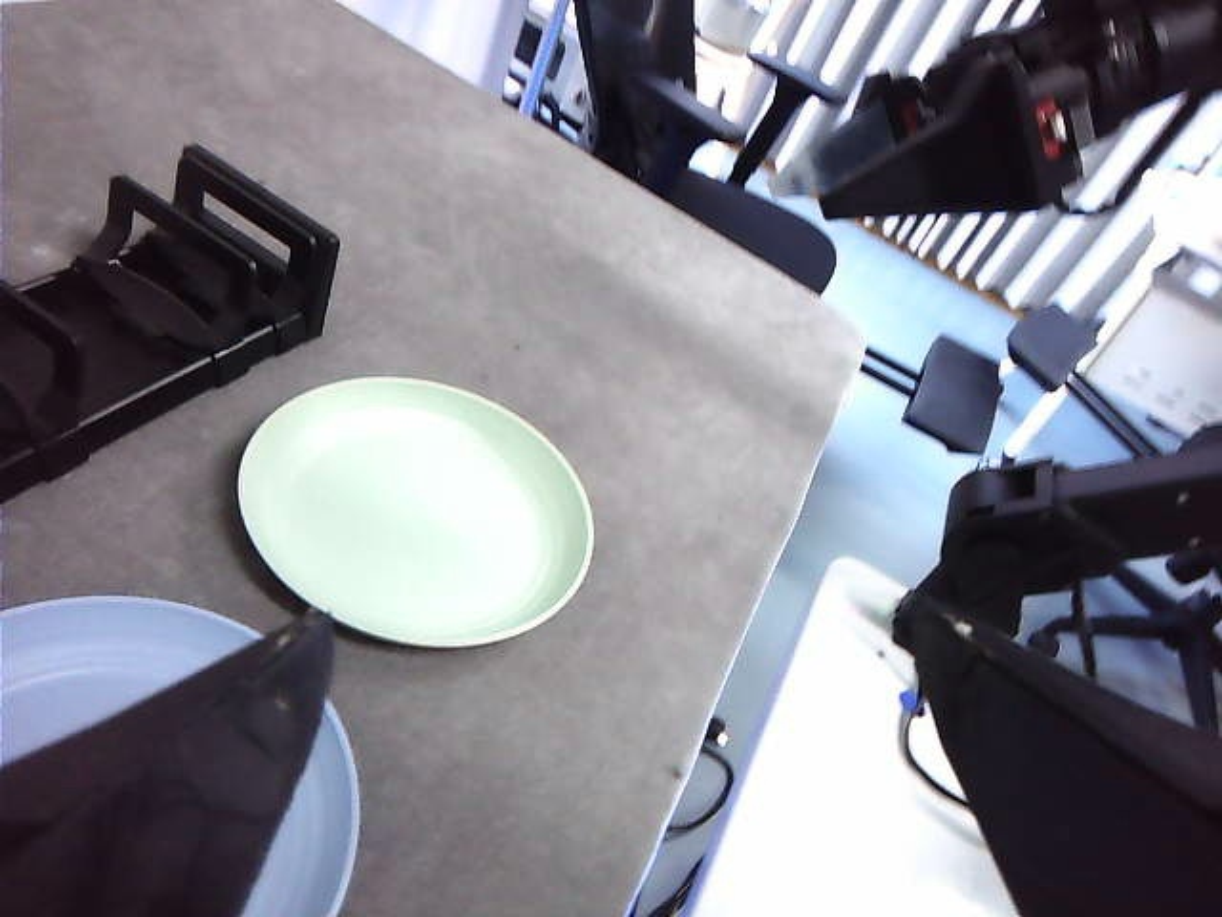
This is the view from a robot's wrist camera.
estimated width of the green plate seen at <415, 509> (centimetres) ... 20.0
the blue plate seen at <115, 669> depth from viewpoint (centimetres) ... 38.1
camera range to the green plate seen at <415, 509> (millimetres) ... 516
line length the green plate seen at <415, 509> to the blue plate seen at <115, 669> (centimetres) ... 17.8
